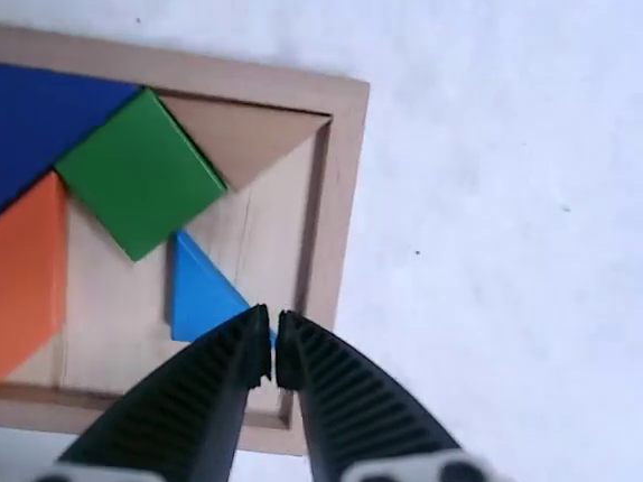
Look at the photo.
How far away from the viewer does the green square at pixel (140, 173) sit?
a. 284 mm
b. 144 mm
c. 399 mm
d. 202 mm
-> b.
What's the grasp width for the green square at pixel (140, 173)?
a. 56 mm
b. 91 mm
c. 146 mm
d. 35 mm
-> d.
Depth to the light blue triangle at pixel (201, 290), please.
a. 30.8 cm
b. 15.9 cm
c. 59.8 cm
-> b.
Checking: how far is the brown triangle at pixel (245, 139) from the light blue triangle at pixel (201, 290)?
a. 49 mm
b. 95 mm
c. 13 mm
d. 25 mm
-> a.
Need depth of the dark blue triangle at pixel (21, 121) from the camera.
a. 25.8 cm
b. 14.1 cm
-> b.
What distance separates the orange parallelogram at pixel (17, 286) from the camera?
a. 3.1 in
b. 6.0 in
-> b.
